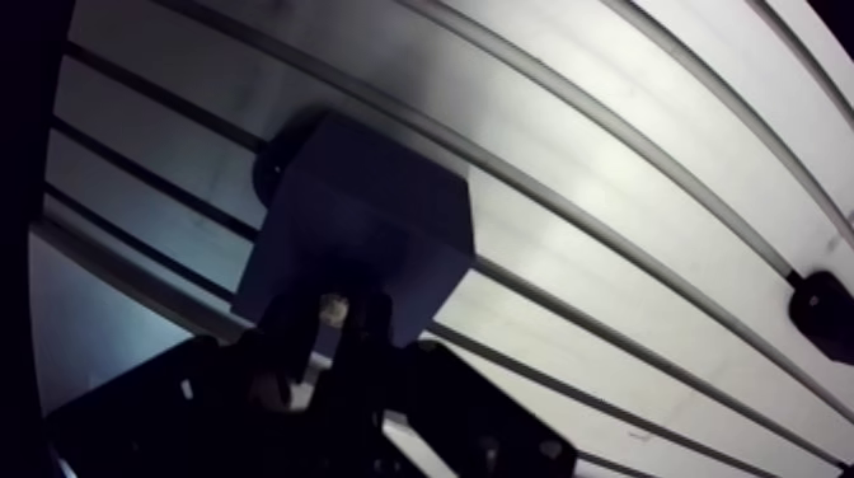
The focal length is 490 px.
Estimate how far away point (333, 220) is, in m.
0.17
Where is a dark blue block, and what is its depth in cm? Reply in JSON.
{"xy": [369, 219], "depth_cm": 16.7}
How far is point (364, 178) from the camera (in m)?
0.18
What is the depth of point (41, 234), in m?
0.26
